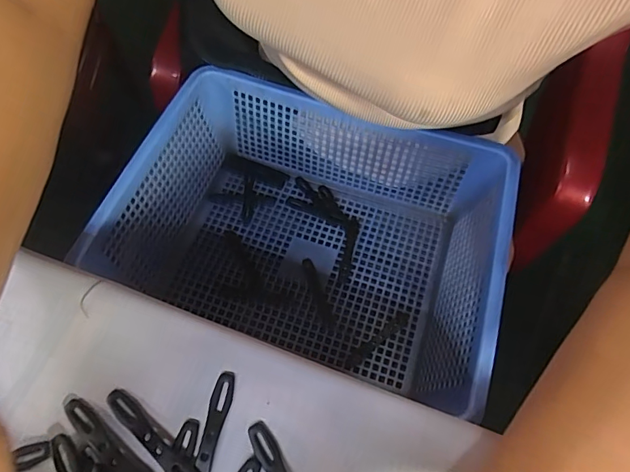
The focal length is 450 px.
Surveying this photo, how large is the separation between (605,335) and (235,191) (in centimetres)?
35.1

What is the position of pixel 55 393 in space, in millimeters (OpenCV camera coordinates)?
(-133, 81, 229)

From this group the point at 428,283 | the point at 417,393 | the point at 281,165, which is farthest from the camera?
the point at 281,165

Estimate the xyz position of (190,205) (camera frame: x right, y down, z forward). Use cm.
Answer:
(-12.3, -3.0, 44.0)

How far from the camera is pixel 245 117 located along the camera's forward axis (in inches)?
17.41

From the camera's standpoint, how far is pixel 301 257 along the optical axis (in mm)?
437

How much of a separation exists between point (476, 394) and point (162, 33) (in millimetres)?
472

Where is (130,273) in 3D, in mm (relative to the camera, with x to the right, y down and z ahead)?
(-157, 31, 378)

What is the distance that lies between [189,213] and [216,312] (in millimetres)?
104

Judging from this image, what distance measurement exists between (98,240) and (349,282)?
220mm

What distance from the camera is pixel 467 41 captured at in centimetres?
20.6

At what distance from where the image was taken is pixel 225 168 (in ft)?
1.57

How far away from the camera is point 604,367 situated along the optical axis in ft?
0.64

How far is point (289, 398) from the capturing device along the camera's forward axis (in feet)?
0.76

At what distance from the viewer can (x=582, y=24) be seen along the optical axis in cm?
18.6

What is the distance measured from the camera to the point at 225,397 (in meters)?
0.23

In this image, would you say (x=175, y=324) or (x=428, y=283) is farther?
(x=428, y=283)

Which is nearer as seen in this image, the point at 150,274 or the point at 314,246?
the point at 150,274

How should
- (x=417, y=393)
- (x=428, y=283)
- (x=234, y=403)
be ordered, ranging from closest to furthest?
(x=234, y=403) < (x=417, y=393) < (x=428, y=283)

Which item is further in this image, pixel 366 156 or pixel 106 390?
pixel 366 156

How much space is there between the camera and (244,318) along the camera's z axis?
0.41 meters

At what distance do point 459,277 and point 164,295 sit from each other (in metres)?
0.27

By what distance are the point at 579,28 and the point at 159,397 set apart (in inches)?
10.24
